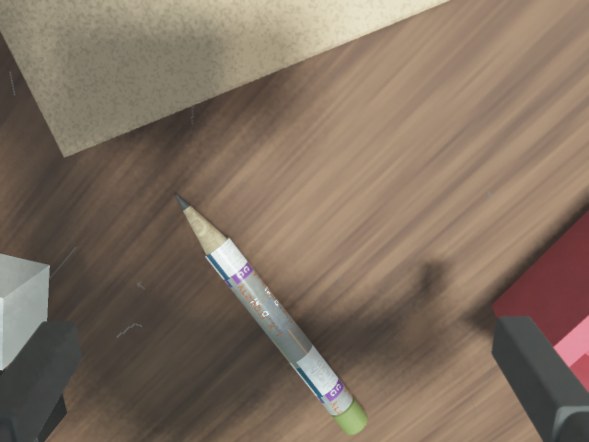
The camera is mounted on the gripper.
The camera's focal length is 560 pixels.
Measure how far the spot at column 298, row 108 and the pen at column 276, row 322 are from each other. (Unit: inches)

It comes to 3.0 in.

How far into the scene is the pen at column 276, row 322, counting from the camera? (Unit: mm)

Close to 201 mm.

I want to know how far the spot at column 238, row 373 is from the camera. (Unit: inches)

The camera is 8.7 in from the spot at column 238, row 373.

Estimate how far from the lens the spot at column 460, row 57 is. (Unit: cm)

Depth: 17.5 cm.

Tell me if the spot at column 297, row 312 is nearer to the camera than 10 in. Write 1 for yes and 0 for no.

1

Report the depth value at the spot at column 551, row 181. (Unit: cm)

18.4 cm.

